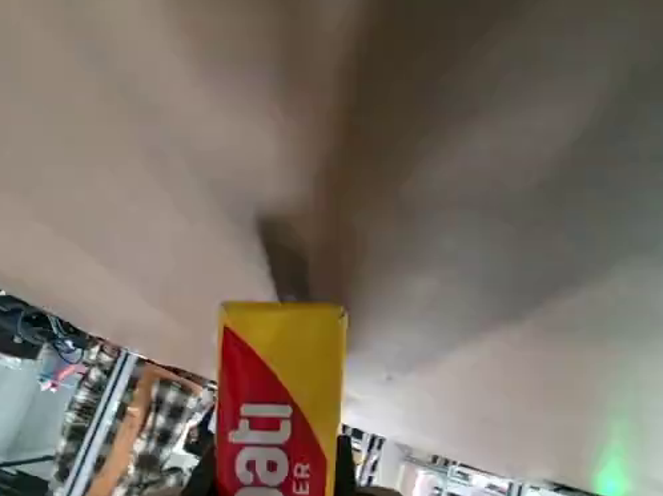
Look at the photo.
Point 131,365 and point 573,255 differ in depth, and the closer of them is point 573,255.
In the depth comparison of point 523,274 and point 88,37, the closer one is point 88,37.
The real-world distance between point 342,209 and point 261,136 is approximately 0.027m.
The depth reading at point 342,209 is 0.113m.
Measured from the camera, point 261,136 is 0.095m away.
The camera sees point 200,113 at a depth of 0.094m.
